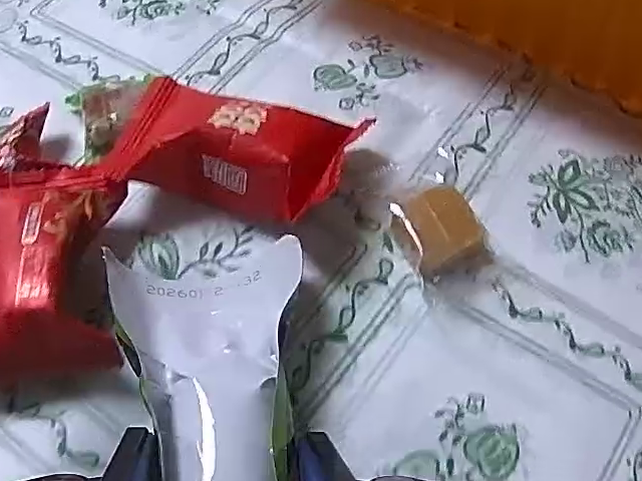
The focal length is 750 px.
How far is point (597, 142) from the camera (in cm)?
22.4
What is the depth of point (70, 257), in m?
0.180
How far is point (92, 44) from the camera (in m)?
0.261
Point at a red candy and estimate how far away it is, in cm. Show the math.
Location: (230, 153)
Edge pixels: (123, 131), (339, 175)
Span in pixels = √((339 - 123)² + (175 - 131)²) = 220 px
Real span ≈ 6.2 cm
Depth = focal length · real span / span in pixels = 750 · 6.2 / 220 = 21.1 cm
